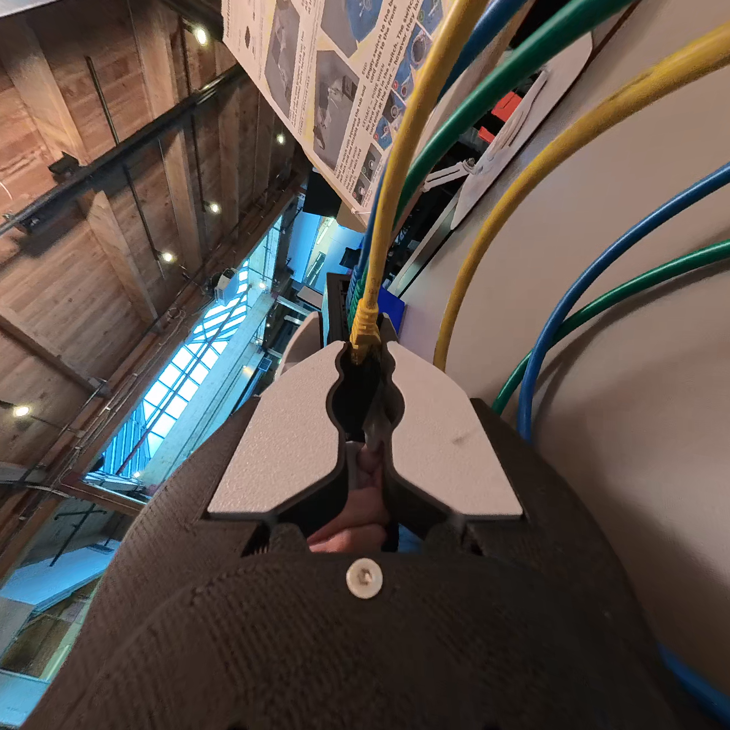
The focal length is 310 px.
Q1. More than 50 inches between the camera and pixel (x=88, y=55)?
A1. Yes

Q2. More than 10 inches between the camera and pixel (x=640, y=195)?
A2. No

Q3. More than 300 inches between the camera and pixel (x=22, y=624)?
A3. No

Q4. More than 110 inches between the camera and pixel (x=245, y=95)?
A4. Yes

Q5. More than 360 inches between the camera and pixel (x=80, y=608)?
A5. No

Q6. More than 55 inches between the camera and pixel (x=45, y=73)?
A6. Yes

